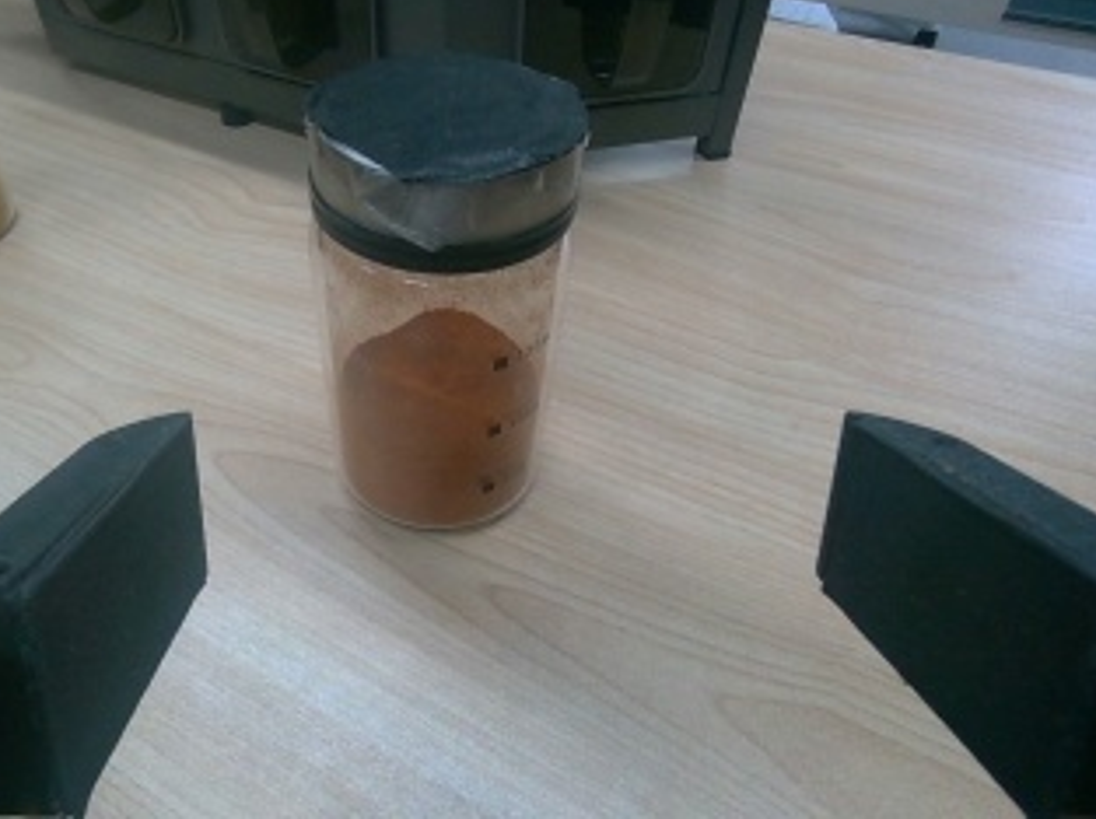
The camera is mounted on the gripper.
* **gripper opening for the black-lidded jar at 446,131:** 2.0 inches
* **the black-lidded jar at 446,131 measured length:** 4.5 inches
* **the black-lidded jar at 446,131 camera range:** 5.7 inches
